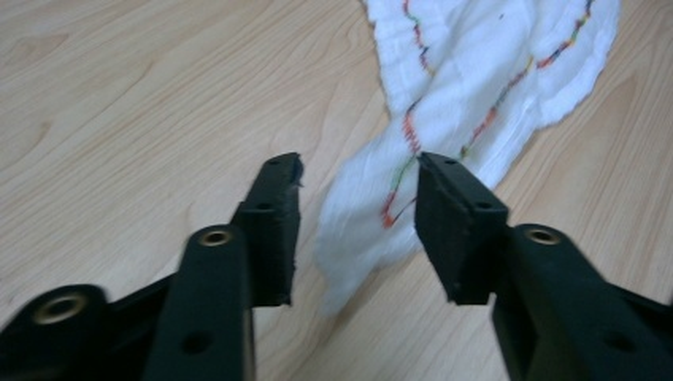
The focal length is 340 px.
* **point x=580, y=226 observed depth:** 0.159 metres
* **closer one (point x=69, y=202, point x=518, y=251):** point x=518, y=251
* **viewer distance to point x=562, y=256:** 0.066 metres
